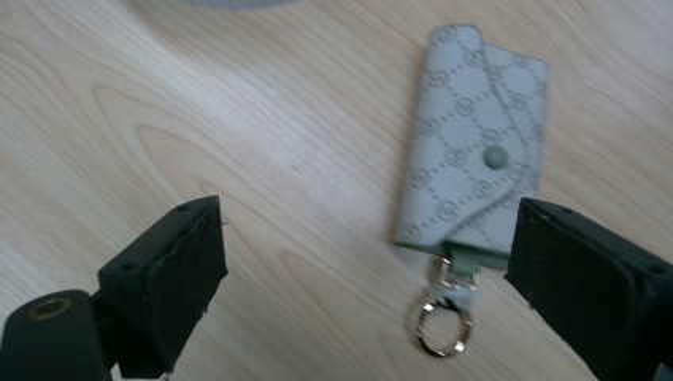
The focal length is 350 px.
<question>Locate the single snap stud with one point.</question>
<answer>(496, 157)</answer>
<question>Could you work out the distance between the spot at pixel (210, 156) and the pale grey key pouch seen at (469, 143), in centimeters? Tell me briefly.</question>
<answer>About 11.7 cm, straight-line.</answer>
